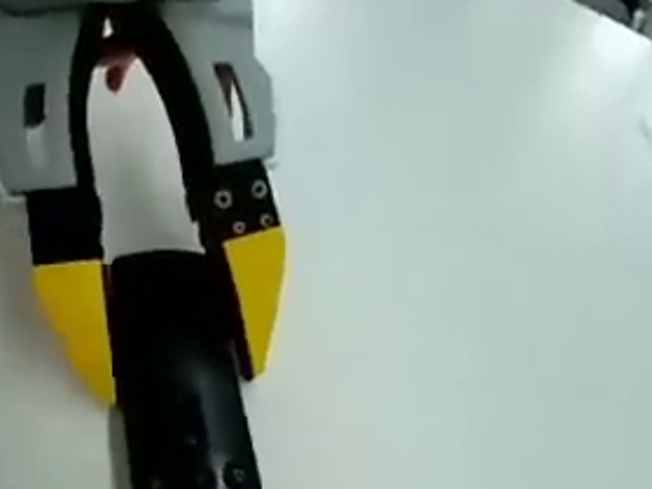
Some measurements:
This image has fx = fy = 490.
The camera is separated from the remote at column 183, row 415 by 5 in.
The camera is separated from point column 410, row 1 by 18 in.
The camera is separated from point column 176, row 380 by 5 in.
